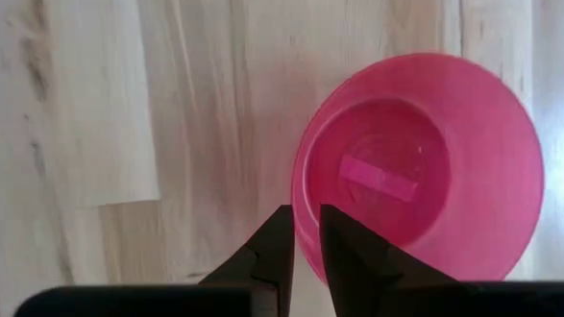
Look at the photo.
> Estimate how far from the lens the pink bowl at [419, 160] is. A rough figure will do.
about 7 inches
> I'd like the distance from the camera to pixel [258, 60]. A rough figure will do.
about 7 inches
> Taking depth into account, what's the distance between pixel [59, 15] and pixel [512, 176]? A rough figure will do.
about 10 inches
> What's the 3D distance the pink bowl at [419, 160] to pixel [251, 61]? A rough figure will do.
about 4 inches
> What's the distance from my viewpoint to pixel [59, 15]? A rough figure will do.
about 6 inches
